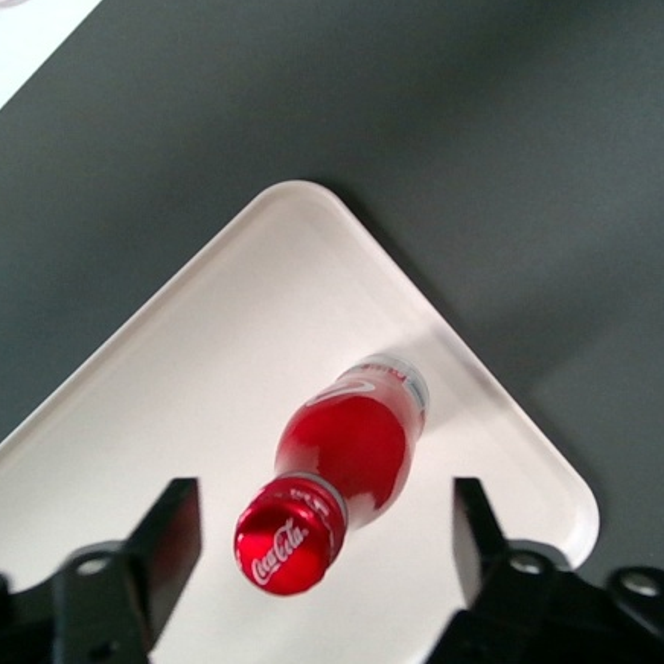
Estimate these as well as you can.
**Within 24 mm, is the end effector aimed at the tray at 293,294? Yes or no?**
no

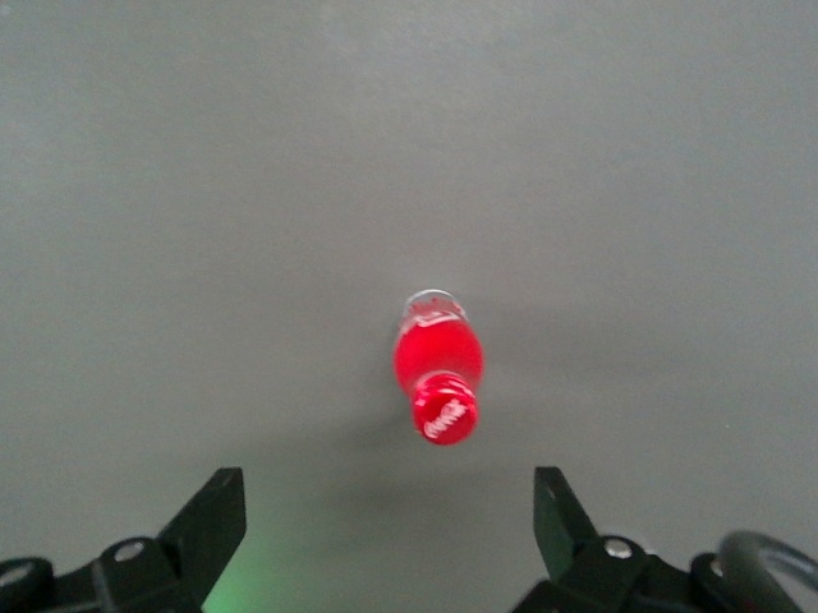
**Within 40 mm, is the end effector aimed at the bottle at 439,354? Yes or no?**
yes

